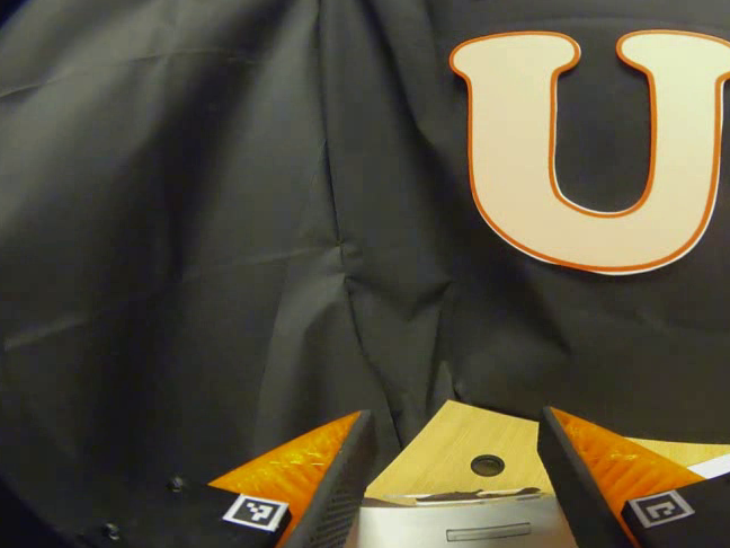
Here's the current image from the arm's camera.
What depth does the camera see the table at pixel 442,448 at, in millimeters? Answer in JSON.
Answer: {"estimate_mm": 522}
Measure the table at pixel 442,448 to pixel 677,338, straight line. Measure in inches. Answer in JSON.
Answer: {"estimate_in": 16}
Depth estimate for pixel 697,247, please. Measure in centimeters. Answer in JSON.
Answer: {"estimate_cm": 21}
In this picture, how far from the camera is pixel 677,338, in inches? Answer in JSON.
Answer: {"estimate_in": 10}
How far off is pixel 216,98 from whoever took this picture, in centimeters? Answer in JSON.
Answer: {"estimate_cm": 42}
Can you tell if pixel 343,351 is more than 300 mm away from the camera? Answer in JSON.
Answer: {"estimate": true}
